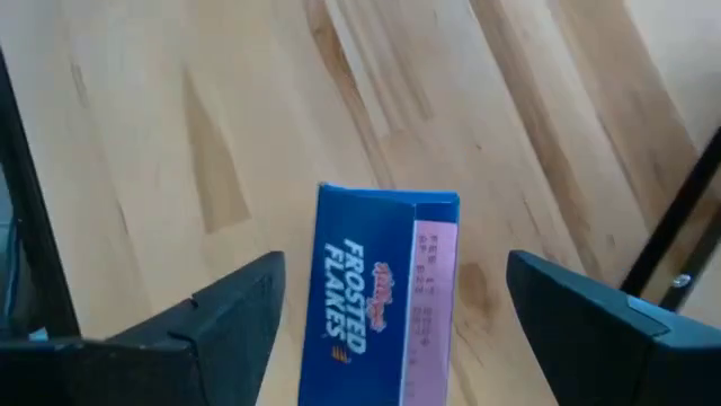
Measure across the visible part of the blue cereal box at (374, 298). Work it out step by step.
Real size ≈ 4.3 cm
Edge pixels: (308, 294), (452, 304)
Size in pixels = √((452 − 308)² + (304 − 294)²) = 144 px
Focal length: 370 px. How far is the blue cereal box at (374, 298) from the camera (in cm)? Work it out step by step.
Distance from the camera = focal length × real size / size in pixels = 370 × 4.3 / 144 = 11.0 cm
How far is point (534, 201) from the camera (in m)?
0.223
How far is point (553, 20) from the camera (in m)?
0.230
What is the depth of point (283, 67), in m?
0.242
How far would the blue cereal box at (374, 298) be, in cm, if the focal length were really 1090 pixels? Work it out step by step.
Distance from the camera = focal length × real size / size in pixels = 1090 × 4.3 / 144 = 32.5 cm
